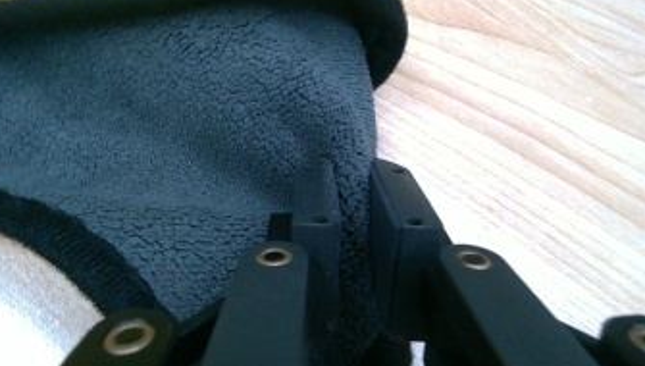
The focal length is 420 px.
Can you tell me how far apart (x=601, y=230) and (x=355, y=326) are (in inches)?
3.68

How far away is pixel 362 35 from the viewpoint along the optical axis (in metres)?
0.127

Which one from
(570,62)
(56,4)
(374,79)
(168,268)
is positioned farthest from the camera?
(570,62)

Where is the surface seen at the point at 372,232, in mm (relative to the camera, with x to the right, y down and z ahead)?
(11, 11, 91)

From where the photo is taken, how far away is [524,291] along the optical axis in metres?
0.063

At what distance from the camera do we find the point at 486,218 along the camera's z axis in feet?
0.417

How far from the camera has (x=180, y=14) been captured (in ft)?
0.379

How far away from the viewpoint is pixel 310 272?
0.246 ft

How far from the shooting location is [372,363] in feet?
0.291

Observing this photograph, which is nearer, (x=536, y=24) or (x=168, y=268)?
(x=168, y=268)

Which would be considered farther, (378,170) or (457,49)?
(457,49)

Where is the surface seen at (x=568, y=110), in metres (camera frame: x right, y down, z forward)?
(0.090, -0.026, 0.153)

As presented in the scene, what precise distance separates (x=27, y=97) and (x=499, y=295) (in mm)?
113

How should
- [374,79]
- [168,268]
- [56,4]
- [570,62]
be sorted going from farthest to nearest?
[570,62] > [374,79] > [56,4] > [168,268]

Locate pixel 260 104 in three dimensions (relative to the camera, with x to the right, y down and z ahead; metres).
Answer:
(-0.015, -0.019, 0.104)

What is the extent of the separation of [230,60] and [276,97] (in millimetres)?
17

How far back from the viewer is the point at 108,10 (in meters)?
0.113

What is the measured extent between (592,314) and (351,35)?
0.105 metres

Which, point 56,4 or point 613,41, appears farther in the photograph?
point 613,41

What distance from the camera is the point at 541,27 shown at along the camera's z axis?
17.1 cm

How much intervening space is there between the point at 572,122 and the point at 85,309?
0.160 metres

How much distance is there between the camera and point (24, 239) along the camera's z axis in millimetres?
87

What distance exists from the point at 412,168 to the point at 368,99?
0.098ft
